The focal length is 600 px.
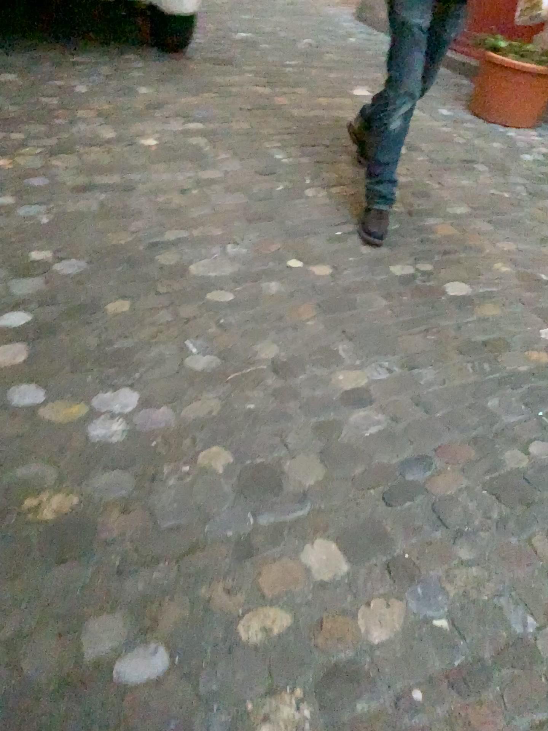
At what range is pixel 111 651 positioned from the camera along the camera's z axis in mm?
1056

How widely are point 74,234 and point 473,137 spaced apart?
8.07 ft

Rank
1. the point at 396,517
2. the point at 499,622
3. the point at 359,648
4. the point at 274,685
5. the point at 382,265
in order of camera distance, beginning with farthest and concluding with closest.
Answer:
the point at 382,265 → the point at 396,517 → the point at 499,622 → the point at 359,648 → the point at 274,685

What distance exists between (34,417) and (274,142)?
204cm

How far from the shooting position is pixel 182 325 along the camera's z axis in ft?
5.83

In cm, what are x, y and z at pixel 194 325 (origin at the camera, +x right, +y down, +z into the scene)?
(-23, -9, 178)

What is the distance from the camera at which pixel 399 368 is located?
1773 millimetres

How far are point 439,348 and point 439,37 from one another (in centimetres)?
120

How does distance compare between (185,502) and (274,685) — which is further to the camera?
(185,502)

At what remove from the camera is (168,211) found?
2.30 m

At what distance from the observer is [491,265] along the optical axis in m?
2.34

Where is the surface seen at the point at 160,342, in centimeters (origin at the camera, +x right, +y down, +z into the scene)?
(-32, -4, 170)

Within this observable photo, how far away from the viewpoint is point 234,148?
286 cm

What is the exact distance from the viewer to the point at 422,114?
3.62 meters

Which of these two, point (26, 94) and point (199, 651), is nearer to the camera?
point (199, 651)

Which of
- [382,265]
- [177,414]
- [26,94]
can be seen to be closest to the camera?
[177,414]

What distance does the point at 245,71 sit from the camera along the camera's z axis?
3869 millimetres

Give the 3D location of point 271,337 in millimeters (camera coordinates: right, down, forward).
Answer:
(-5, -61, 1799)

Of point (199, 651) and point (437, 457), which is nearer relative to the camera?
point (199, 651)

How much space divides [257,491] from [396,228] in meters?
1.47

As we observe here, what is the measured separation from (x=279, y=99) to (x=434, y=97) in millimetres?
1066

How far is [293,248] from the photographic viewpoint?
7.27 feet

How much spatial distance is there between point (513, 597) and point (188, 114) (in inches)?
108
